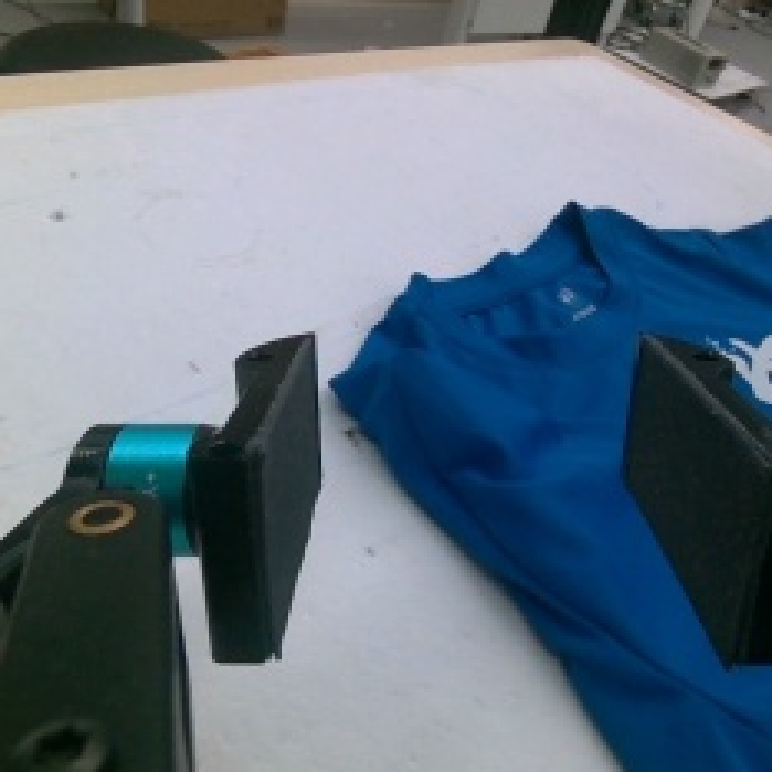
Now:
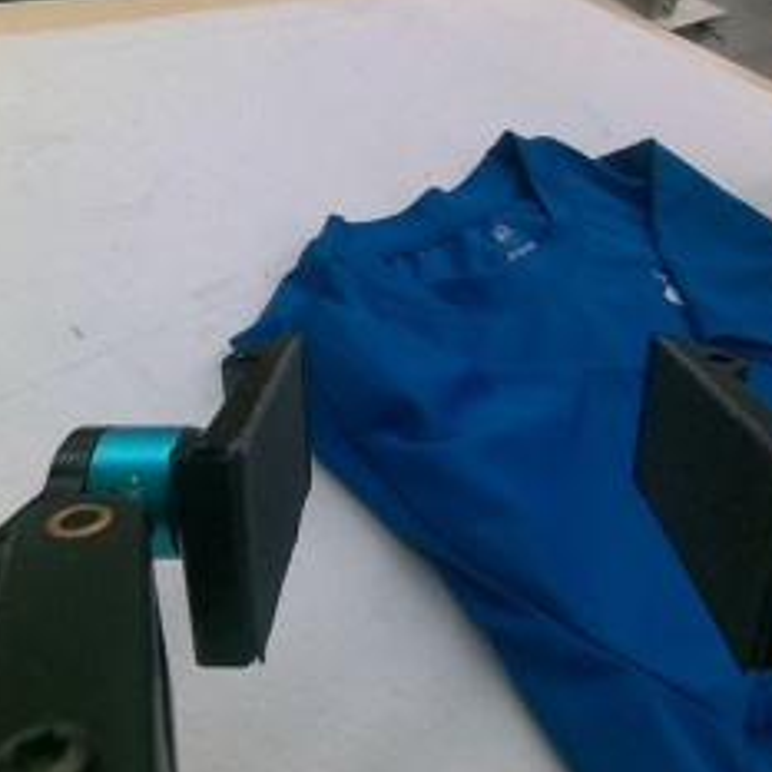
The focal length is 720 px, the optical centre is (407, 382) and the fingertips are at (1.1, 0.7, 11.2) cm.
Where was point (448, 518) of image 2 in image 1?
[527, 550]
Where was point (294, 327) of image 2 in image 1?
[390, 374]
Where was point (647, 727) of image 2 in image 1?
[706, 747]
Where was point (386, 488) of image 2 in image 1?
[469, 521]
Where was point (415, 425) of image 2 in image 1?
[498, 466]
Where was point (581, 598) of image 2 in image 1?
[645, 627]
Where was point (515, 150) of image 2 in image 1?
[577, 219]
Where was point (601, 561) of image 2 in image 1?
[661, 597]
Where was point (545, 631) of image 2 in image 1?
[609, 653]
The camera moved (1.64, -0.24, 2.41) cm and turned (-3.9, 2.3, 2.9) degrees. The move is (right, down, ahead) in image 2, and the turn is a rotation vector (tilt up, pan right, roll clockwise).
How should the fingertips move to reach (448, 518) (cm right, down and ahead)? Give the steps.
Match in image 1: (527, 550)
Lens distortion: small
Without the rotation = (527, 550) rotated by (3.9, -2.3, -2.9) degrees = (503, 493)
Disparity in x = 503 - 448 = 55 px
Pixels from centre = 503 - 407 = 96 px
Depth = (focal length × move right - pixels from centre × move ahead) / disparity = (720 × 1.64 - 96 × 2.41) / 55 = (1180.8 - 231.36) / 55 = 949.44 / 55 = 17.3 cm
Right of the camera = (x - centre x) × depth / focal length = (448 - 407) × 17.3 / 720 = 1.0 cm
Down from the camera = (y - centre y) × depth / focal length = (518 - 382) × 17.3 / 720 = 3.3 cm
From the fingertips = (right, down, depth) - fingertips = (1.0, 3.3, 17.3) - (1.1, 0.7, 11.2) = (-0.1, 2.6, 6.1) cm
Between the fingers? no
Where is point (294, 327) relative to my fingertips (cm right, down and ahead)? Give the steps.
Match in image 1: (390, 374)
Lens distortion: small
Without the rotation = (390, 374) rotated by (3.9, -2.3, -2.9) degrees = (359, 326)
Disparity in x = 359 - 294 = 65 px
Pixels from centre = 359 - 407 = -48 px
Depth = (focal length × move right - pixels from centre × move ahead) / disparity = (720 × 1.64 - (-48) × 2.41) / 65 = (1180.8 - (-115.68)) / 65 = 1296.48 / 65 = 19.9 cm
Right of the camera = (x - centre x) × depth / focal length = (294 - 407) × 19.9 / 720 = -3.1 cm
Down from the camera = (y - centre y) × depth / focal length = (327 - 382) × 19.9 / 720 = -1.5 cm
From the fingertips = (right, down, depth) - fingertips = (-3.1, -1.5, 19.9) - (1.1, 0.7, 11.2) = (-4.2, -2.2, 8.7) cm
Between the fingers? no
